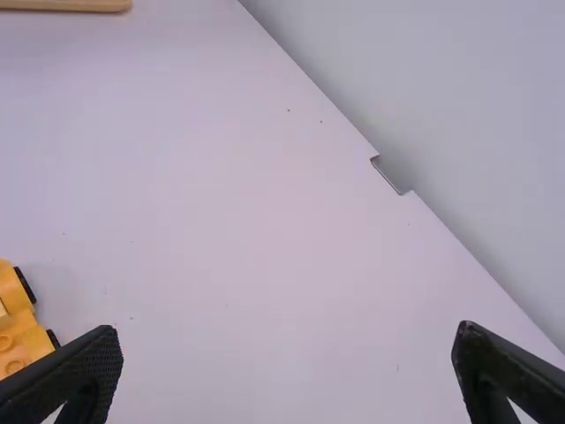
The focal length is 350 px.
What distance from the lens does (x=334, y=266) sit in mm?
342

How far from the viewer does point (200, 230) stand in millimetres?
307

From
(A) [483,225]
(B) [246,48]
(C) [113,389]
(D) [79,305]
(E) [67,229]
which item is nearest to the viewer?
(C) [113,389]

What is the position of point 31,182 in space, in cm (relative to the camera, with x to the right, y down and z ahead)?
(-20.0, -2.7, 27.2)

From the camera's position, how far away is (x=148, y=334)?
243 millimetres

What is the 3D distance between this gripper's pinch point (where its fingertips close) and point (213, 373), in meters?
0.176

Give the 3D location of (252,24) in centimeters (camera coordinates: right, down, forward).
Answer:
(-5.0, -30.9, 55.5)

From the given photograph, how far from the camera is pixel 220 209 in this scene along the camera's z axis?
32.7 centimetres

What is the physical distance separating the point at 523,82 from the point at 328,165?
0.729 feet

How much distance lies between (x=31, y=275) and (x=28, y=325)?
0.161 ft

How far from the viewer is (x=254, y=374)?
25.6 centimetres

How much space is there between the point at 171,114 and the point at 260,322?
24.0 cm

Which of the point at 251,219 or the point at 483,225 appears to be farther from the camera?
the point at 483,225

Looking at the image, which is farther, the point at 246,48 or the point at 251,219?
the point at 246,48

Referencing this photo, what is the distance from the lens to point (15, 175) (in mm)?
270

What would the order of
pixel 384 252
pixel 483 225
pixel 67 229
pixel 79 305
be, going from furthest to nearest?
pixel 483 225 > pixel 384 252 > pixel 67 229 > pixel 79 305

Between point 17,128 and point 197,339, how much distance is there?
0.237 meters

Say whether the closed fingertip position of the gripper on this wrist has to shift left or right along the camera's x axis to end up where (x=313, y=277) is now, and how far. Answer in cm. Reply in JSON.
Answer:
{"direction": "right", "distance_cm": 2.8}

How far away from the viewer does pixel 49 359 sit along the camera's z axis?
72 millimetres

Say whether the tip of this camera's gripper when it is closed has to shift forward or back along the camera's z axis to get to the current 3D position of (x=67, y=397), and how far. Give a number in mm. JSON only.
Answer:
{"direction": "back", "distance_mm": 21}

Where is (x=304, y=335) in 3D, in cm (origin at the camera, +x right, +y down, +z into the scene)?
(1.7, 9.9, 28.9)

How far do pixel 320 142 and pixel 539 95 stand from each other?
238 millimetres

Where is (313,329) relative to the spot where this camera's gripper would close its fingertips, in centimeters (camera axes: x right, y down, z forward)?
(2.5, 6.2, 20.0)

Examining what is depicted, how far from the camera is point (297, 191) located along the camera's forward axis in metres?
0.381

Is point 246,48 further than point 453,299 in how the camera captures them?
Yes

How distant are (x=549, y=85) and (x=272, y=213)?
30.8 centimetres

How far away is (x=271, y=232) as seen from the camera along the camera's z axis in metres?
0.335
